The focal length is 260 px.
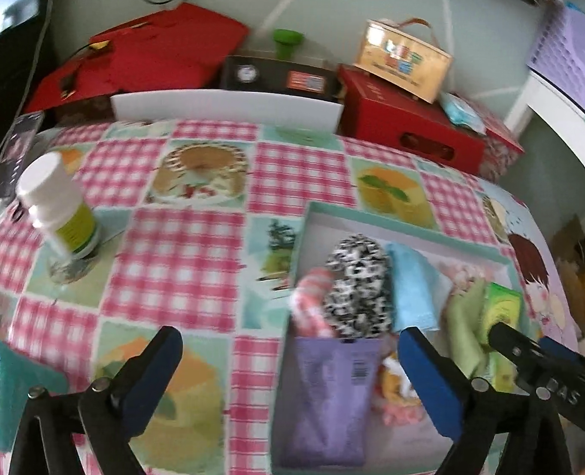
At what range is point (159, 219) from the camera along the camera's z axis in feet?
0.80

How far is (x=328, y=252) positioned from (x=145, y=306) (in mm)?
173

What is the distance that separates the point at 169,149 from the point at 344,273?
0.27 meters

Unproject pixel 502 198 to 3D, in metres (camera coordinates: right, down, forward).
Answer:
(0.413, -0.085, 0.395)

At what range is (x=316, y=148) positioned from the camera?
13.69 inches

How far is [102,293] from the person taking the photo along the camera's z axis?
0.618 feet

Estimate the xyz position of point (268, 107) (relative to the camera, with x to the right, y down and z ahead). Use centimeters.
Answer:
(-3.8, -20.8, 38.6)

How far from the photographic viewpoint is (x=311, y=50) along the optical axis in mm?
550

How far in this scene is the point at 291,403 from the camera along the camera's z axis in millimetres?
154

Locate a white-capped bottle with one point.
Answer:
(59, 208)

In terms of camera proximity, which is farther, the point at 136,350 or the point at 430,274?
the point at 430,274

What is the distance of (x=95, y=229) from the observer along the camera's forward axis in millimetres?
206

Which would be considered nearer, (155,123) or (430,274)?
(430,274)

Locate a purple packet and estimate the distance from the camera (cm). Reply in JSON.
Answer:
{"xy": [330, 397], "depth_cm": 15.4}

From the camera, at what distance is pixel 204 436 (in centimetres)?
14.1

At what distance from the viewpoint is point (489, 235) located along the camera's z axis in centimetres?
32.4

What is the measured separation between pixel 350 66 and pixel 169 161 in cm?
51.6

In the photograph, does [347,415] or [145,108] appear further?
[145,108]

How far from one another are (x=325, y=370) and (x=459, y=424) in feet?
0.40
